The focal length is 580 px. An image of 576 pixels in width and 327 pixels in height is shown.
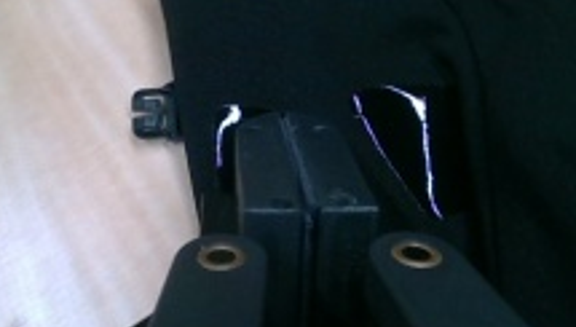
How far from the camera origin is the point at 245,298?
0.209 ft

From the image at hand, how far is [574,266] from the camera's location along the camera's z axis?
0.097m

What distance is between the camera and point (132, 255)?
0.113 metres

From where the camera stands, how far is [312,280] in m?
0.080

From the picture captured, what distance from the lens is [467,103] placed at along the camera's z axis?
0.358 ft

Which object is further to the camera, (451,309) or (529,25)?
(529,25)

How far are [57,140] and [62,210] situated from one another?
0.016 meters

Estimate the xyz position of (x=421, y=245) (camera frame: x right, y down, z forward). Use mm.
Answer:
(16, 10, 75)

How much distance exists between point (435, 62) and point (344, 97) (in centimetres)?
2.0

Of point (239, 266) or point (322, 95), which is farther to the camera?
point (322, 95)

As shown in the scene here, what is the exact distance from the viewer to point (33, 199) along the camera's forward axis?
11.8cm

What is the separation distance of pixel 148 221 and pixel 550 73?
0.081m

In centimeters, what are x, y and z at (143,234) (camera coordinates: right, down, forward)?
(-2.9, 1.4, 11.5)

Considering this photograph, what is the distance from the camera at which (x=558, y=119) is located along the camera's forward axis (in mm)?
105

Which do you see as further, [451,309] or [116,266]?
[116,266]

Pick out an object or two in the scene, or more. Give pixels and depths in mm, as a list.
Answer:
- black sock (526, 54): 115 mm

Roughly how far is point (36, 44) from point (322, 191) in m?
0.090

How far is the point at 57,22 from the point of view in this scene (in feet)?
0.446
